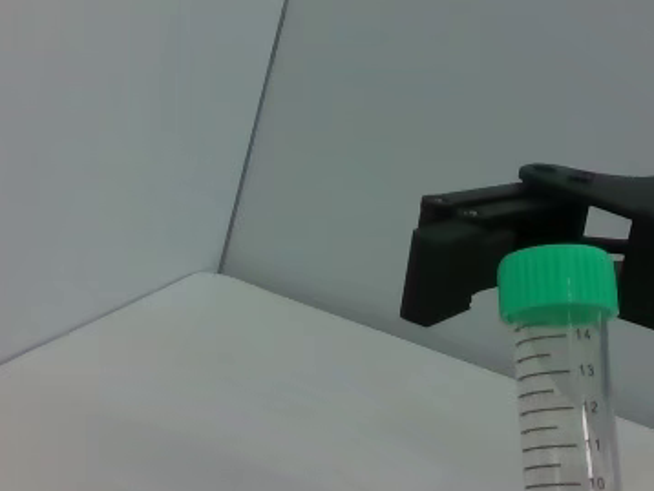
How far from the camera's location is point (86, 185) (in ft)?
2.150

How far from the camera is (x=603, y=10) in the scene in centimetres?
78.9

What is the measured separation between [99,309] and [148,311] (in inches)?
2.23

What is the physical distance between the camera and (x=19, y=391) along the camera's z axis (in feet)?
2.006

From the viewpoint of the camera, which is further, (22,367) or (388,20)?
(388,20)

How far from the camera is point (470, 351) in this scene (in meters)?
0.881

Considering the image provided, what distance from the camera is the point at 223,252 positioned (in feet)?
2.998

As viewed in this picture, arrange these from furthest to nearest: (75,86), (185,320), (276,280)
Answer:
(276,280) → (185,320) → (75,86)

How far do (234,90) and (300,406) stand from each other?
251mm

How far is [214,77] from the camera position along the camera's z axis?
2.537ft

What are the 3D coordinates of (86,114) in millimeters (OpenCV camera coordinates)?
(-135, -74, 626)

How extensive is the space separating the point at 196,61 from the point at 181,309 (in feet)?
0.598

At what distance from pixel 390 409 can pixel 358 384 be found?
0.037m

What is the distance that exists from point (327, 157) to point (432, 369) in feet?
0.603

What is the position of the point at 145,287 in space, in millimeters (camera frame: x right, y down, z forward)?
(-128, 30, 787)

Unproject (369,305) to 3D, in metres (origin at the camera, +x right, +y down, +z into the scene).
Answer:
(0.034, 0.048, 0.887)

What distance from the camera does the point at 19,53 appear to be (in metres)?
0.542

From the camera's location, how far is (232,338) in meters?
0.776

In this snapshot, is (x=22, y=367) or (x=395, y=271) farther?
(x=395, y=271)

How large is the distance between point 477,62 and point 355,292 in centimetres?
20.6

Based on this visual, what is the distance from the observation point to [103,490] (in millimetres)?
538

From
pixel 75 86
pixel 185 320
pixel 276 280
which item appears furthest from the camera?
pixel 276 280
